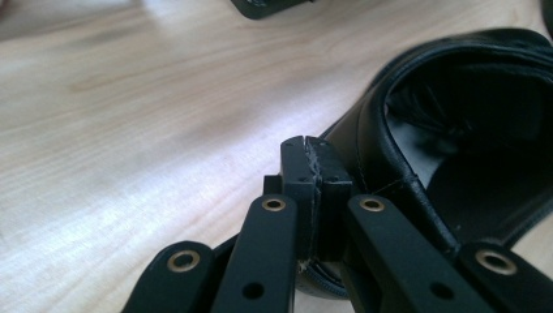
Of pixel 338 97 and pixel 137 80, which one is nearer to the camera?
pixel 137 80

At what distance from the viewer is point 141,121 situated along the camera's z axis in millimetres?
165

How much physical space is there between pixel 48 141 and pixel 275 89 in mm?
136

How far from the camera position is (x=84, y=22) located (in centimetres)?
17.7

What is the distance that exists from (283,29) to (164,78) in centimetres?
10.1

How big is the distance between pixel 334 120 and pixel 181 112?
0.340 feet

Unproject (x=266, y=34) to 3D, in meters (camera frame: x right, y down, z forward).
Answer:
(-0.006, -0.092, 0.214)

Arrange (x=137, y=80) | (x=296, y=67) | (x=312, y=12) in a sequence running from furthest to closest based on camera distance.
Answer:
1. (x=312, y=12)
2. (x=296, y=67)
3. (x=137, y=80)

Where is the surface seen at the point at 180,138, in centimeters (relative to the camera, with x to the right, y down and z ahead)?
(-5.6, -1.0, 16.7)

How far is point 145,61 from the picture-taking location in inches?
7.04

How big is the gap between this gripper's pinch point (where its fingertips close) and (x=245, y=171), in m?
0.065

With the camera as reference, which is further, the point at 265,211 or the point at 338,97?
the point at 338,97

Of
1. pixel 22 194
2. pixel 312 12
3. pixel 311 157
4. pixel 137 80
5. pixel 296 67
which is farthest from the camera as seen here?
pixel 312 12

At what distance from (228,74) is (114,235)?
11.9cm

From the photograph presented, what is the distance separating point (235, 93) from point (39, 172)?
0.378 ft

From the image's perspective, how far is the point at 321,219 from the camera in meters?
0.085

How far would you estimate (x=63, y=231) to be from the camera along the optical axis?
5.32 inches

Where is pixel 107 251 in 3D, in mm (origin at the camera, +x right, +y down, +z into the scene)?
(-82, 47, 137)

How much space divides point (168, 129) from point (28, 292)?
0.324ft

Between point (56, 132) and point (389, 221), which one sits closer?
point (389, 221)

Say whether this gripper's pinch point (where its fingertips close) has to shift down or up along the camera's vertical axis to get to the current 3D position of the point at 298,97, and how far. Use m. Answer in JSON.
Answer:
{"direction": "up", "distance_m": 0.048}

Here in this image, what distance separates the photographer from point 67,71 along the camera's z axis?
163 millimetres

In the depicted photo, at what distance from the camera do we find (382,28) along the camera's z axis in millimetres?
254

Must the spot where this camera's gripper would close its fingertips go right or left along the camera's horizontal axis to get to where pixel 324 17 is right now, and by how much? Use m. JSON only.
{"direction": "right", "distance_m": 0.031}

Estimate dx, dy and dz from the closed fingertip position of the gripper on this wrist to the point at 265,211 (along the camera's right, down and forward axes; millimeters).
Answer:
(-13, 8, -39)

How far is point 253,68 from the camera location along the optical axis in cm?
19.9

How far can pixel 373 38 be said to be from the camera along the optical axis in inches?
9.65
